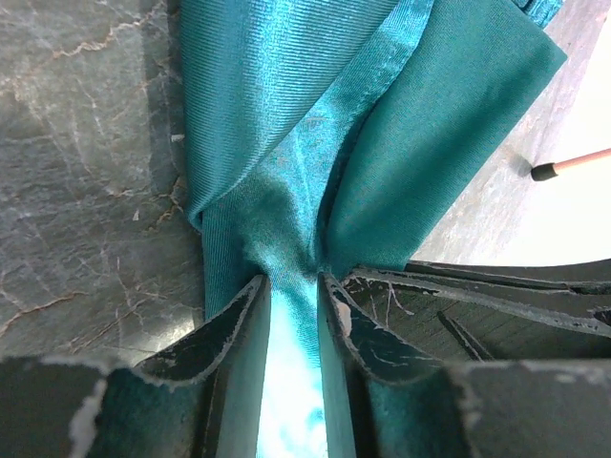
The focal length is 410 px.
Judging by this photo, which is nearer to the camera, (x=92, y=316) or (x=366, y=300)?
(x=92, y=316)

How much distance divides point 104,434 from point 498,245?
54.2 cm

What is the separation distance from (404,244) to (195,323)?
0.078 metres

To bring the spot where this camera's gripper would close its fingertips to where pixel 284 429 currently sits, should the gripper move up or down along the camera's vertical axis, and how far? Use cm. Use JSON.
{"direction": "down", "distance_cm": 7.5}

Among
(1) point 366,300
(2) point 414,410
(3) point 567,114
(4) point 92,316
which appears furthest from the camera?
(3) point 567,114

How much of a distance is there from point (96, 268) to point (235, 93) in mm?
54

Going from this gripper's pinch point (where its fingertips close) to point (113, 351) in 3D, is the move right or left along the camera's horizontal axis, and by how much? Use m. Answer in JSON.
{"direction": "left", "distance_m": 0.047}

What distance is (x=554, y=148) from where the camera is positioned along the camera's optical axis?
57.9 cm

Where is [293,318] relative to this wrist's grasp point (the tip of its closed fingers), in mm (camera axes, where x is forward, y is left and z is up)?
(14, -1, -16)

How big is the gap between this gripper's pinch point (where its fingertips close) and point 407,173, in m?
0.059

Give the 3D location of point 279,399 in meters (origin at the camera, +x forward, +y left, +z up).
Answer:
(0.179, 0.012, -0.074)

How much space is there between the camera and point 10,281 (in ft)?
0.276

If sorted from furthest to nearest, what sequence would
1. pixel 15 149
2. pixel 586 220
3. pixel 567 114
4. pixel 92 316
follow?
pixel 586 220 > pixel 567 114 > pixel 92 316 > pixel 15 149

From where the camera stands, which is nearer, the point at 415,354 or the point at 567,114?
the point at 415,354

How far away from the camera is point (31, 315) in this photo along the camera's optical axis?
9.0 centimetres

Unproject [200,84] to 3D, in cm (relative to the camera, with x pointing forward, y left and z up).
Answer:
(9.7, 2.5, 3.4)

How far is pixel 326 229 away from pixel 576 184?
0.623 metres

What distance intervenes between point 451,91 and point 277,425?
0.522 feet

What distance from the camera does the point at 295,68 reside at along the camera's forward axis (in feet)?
0.349

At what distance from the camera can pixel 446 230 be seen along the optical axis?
12.41 inches

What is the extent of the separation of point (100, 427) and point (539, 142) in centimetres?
54.9

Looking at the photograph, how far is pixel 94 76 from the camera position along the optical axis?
8.3 centimetres

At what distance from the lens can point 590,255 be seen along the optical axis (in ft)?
2.125

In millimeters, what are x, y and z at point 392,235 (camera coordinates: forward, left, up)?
(152, -32, -2)

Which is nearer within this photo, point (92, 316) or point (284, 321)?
point (92, 316)

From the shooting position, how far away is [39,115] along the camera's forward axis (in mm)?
78

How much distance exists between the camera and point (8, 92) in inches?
2.86
